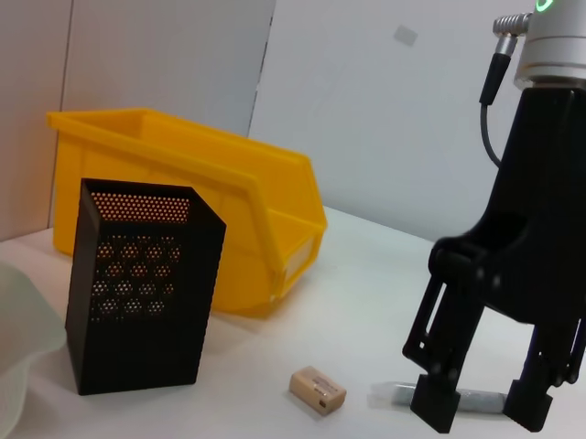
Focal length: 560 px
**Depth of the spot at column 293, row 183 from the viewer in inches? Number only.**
20.8

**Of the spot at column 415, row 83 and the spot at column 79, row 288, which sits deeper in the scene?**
spot at column 415, row 83

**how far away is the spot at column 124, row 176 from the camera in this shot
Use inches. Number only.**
17.3

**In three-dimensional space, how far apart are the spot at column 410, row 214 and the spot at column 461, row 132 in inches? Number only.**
5.4

